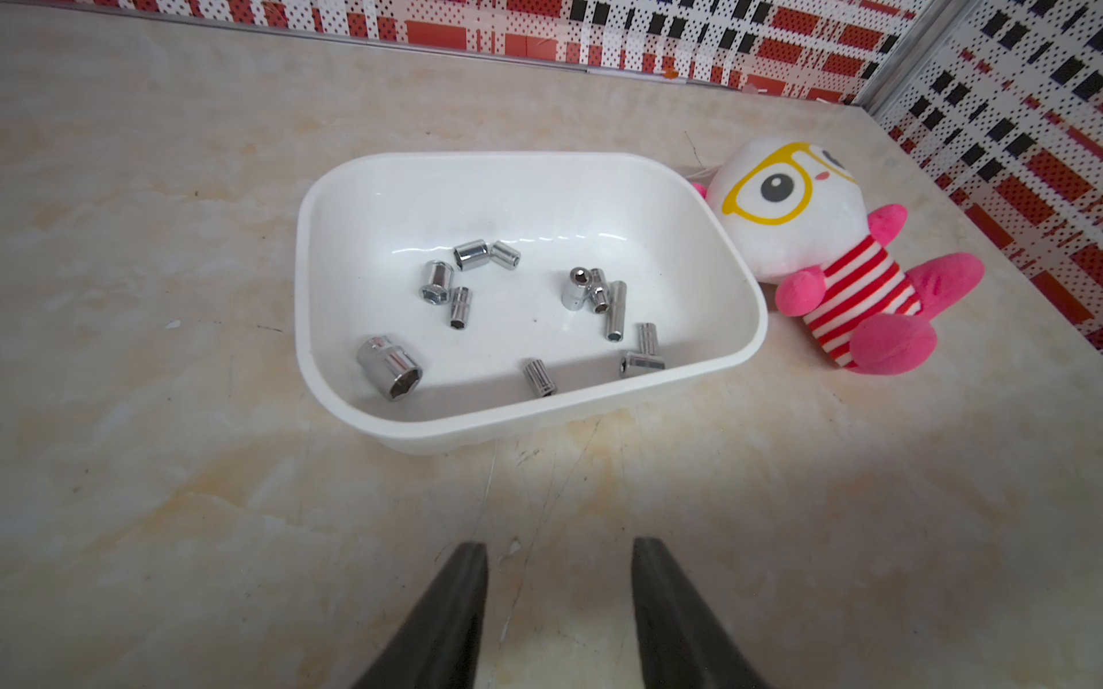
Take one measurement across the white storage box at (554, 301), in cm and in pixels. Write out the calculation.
Real span ≈ 24.7 cm
Edges: (294, 304), (764, 299)
Span in the image = √((764 − 294)² + (304 − 299)²) = 470 px
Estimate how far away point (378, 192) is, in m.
0.234
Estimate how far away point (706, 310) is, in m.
0.271
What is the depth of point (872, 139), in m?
0.555
